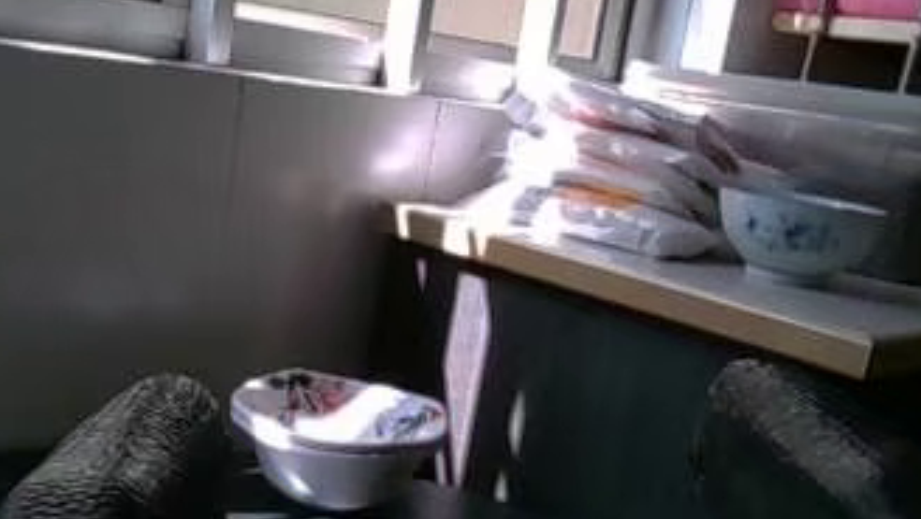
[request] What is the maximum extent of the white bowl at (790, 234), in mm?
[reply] My estimate is 101 millimetres.
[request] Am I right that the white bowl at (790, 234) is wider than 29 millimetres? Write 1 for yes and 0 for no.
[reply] 1
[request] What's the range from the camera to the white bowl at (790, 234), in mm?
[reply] That's 785 millimetres.
